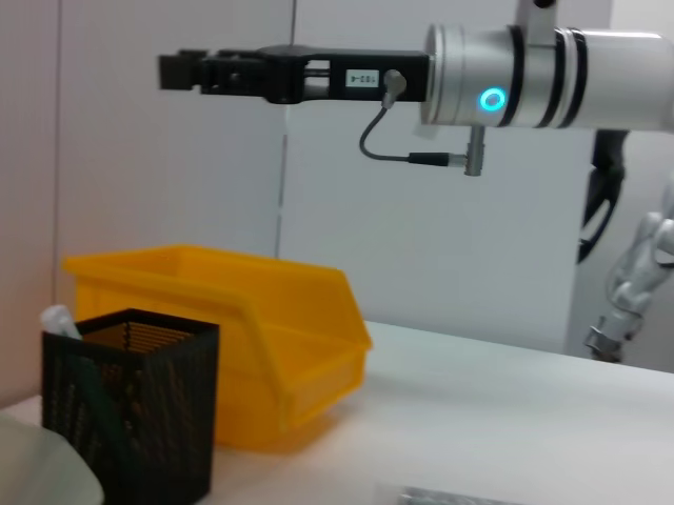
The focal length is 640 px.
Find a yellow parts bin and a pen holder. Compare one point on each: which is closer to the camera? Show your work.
Yellow parts bin: at (296, 342), depth ≈ 56.8 cm
Pen holder: at (130, 388), depth ≈ 33.6 cm
Depths: 33.6 < 56.8
Answer: pen holder
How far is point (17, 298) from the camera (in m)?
0.523
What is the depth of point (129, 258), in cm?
56.6
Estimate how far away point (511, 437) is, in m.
0.532
